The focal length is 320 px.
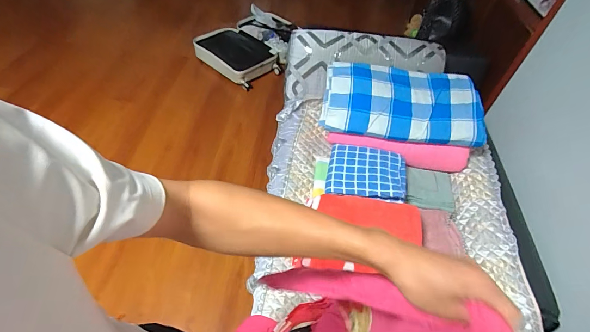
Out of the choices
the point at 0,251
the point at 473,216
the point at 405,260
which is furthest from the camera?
the point at 473,216

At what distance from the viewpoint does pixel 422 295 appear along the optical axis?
29.9 cm

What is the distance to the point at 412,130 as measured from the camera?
1156 millimetres

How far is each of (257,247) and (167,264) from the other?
3.773 feet

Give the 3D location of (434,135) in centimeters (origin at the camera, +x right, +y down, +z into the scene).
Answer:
(50.5, -11.1, 115.9)

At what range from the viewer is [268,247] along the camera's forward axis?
0.341 meters

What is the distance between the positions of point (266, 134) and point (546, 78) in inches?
54.98

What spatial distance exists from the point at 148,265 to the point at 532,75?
69.80 inches

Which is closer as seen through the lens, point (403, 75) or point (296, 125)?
point (403, 75)

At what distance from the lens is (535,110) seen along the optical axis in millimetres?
1407

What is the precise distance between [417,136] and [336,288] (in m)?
0.889

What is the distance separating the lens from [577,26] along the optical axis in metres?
1.167

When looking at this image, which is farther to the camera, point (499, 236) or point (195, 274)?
point (195, 274)

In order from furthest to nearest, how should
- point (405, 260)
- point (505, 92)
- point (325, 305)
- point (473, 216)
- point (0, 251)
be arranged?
1. point (505, 92)
2. point (473, 216)
3. point (325, 305)
4. point (405, 260)
5. point (0, 251)

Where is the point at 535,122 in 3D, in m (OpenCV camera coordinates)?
(1.076, -0.196, 1.431)

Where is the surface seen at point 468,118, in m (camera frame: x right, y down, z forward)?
(0.621, -0.169, 1.148)

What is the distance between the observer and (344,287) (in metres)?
0.391

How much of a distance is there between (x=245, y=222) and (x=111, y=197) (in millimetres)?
125

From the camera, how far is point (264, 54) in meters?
2.287

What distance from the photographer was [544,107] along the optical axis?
138.9 cm

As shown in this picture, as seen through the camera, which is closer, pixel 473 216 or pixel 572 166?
pixel 473 216

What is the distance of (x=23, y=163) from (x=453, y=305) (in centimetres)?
35.3

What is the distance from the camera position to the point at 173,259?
134.7 cm
